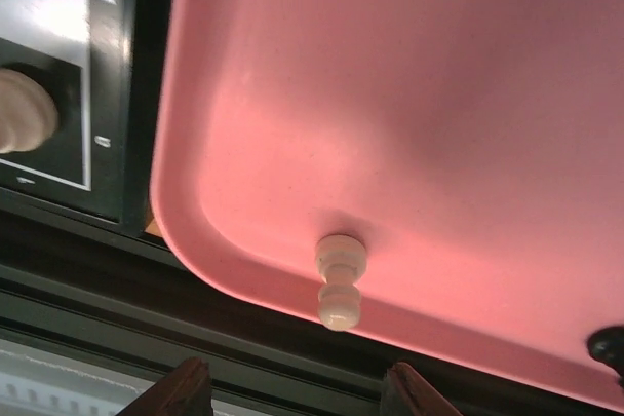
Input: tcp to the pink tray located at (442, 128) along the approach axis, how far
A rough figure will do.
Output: about 3cm
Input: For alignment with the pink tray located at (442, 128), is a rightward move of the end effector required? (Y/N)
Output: Y
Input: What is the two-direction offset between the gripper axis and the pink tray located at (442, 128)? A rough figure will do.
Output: 3cm to the right / 5cm up
